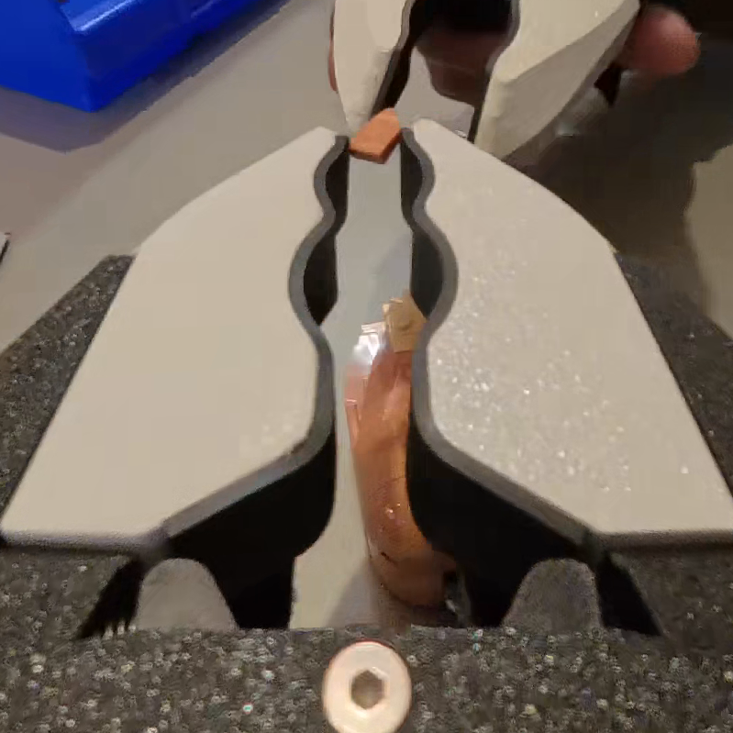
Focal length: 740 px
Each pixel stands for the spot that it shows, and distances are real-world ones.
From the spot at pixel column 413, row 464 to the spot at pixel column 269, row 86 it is 315 mm.
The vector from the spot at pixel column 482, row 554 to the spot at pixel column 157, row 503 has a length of 31 mm.
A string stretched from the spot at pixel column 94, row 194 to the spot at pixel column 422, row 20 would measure 196 mm.
